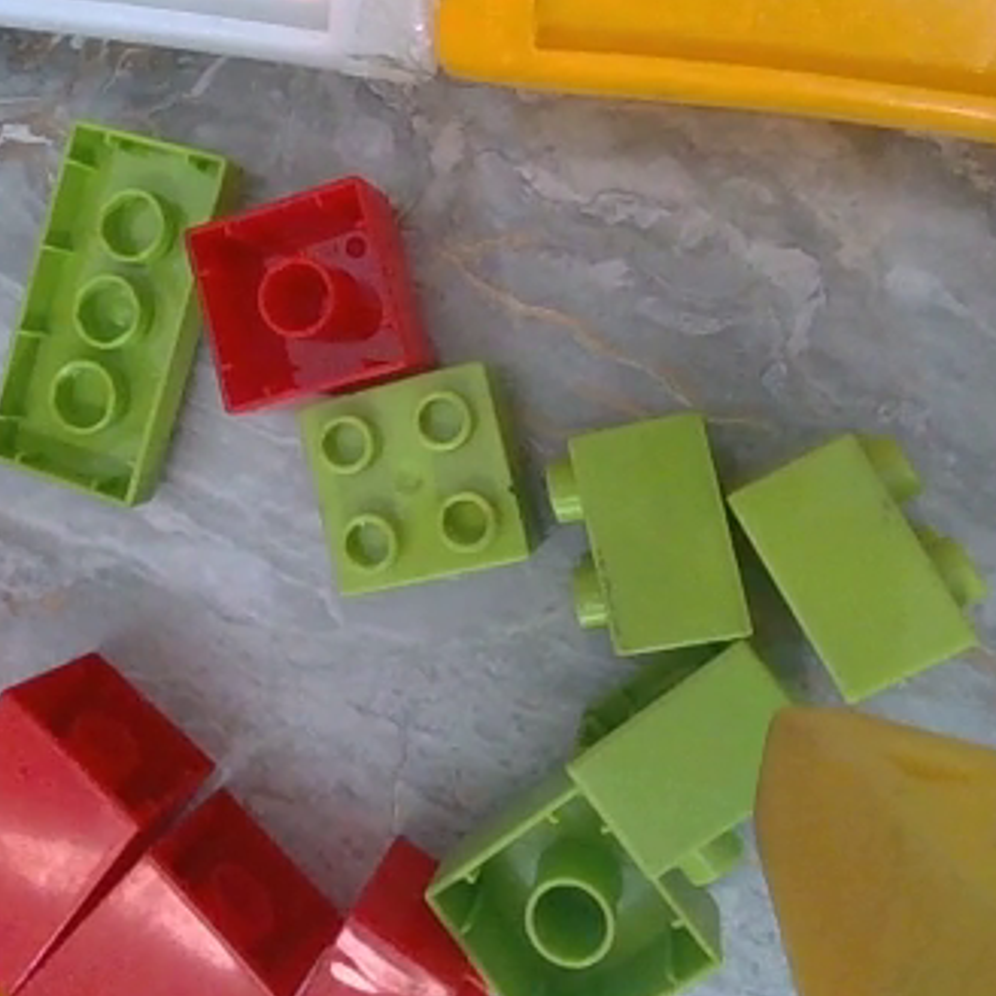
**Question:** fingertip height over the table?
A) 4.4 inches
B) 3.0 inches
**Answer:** A

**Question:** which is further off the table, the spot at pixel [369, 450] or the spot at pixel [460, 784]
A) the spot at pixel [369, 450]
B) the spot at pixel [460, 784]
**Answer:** A

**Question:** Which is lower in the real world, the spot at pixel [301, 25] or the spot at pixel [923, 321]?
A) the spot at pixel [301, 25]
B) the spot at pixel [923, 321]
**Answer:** B

